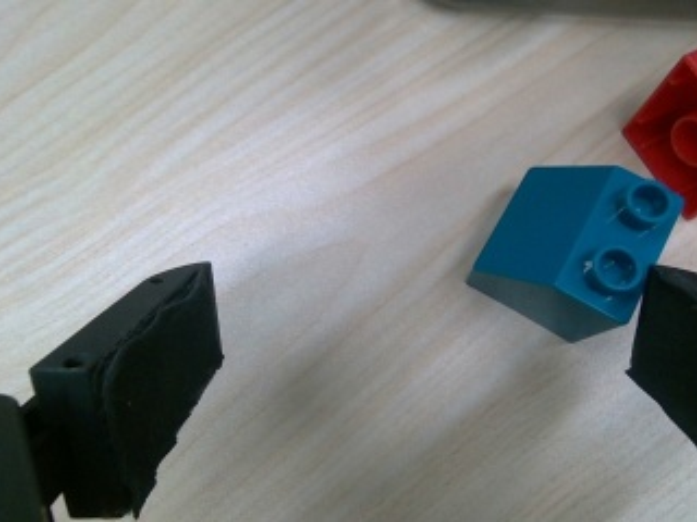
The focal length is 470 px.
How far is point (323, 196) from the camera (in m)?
0.133
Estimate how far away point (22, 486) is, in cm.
4.9
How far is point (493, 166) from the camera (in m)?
0.134
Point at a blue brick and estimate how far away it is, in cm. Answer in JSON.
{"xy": [580, 233], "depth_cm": 9.8}
